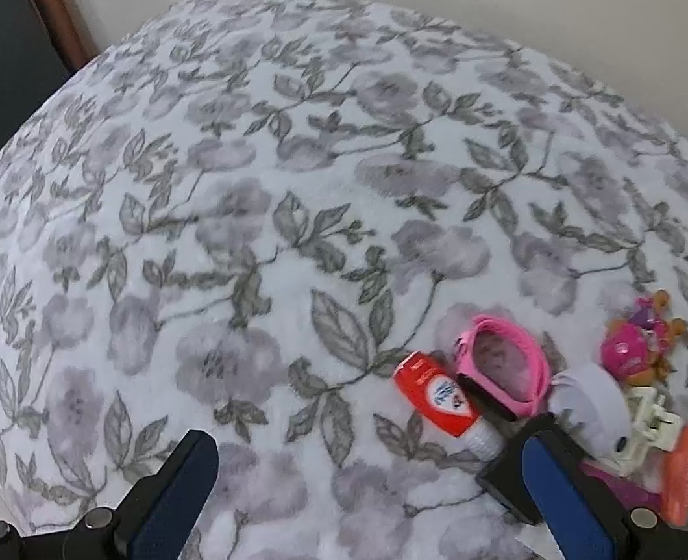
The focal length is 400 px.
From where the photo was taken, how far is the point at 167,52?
0.45 m

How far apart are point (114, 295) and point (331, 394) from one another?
7.34 inches

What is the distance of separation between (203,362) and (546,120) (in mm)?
358

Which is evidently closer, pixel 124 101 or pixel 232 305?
pixel 232 305

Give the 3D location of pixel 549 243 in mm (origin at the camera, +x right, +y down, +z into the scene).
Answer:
(148, -29, 263)

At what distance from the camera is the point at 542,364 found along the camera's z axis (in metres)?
0.21

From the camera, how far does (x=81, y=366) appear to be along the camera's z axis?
0.25m

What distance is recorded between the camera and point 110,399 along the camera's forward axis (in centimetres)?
23.6

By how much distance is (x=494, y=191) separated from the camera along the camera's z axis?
0.937 ft

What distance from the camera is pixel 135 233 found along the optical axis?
0.30 meters

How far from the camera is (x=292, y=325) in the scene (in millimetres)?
250

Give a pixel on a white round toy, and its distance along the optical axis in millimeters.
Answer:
(597, 399), 170 millimeters

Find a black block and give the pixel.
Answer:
[506, 473]

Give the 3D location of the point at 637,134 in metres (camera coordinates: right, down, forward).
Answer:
(0.300, -0.163, 0.315)

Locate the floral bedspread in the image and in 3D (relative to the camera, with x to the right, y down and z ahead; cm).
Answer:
(240, 204), at (-7.9, -5.9, 29.7)

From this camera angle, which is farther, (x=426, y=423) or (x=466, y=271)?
(x=466, y=271)

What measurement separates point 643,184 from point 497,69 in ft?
0.63

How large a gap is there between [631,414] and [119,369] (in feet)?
1.09

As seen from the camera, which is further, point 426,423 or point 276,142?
point 276,142

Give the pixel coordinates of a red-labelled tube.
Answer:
[438,395]

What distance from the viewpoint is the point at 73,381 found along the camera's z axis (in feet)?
0.80
